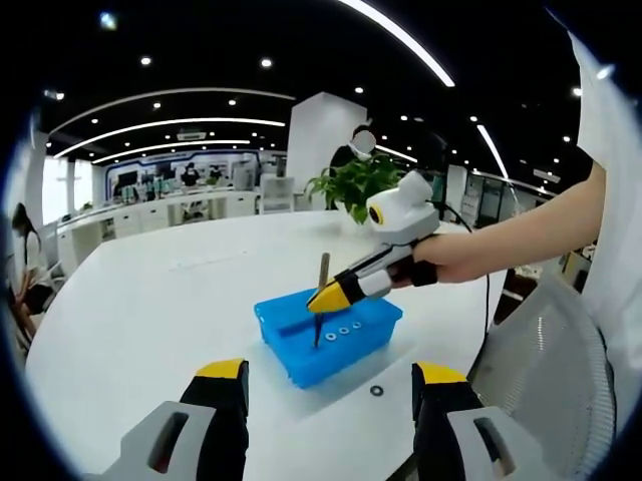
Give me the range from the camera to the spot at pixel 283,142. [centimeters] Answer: Approximately 467.0 centimeters.
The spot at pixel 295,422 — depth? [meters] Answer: Around 0.164 meters.
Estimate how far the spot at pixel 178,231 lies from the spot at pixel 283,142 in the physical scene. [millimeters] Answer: Around 4901 millimeters, point to point.
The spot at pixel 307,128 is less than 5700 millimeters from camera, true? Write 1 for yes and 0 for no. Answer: 1
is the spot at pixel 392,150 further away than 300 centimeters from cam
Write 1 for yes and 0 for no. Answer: 1
